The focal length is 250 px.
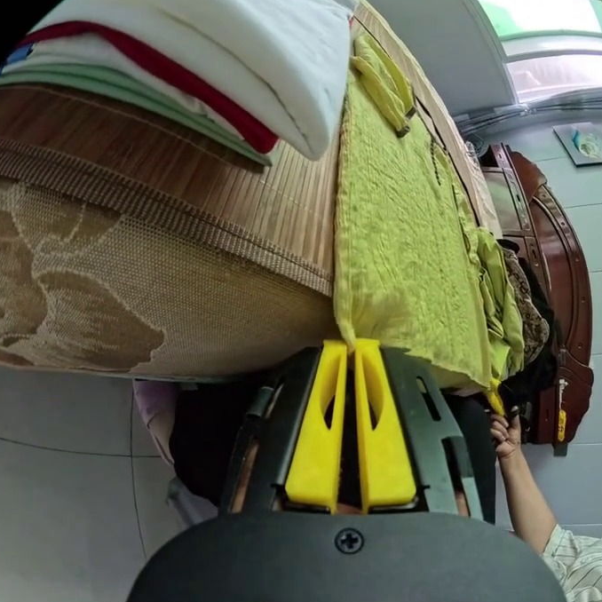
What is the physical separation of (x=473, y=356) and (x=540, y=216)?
2272 mm

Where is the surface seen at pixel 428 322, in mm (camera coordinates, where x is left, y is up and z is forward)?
(-187, -28, 338)

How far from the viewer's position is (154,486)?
0.58 m

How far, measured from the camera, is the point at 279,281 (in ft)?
0.57

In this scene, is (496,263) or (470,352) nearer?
(470,352)

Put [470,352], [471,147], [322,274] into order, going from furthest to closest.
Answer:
1. [471,147]
2. [470,352]
3. [322,274]

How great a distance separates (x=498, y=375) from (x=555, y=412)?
1170mm

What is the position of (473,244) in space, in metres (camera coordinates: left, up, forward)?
(-0.591, 0.224, 0.742)

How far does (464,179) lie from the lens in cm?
113.3

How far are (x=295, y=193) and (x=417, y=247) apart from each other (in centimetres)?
24.6

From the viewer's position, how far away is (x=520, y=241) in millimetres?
1564

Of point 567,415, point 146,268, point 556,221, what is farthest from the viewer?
point 556,221

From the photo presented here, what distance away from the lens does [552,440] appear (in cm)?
97.0

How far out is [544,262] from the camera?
1.39 meters

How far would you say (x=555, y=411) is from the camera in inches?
40.48

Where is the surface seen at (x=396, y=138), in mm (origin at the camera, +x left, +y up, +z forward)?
(-162, 317, 406)

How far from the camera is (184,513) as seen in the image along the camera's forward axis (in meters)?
0.56

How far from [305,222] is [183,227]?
94 millimetres

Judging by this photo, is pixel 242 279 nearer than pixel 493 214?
Yes

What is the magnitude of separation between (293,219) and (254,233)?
3.9 cm

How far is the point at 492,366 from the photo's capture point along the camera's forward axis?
0.72 metres

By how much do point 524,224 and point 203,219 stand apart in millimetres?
2516

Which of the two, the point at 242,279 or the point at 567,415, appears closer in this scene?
the point at 242,279
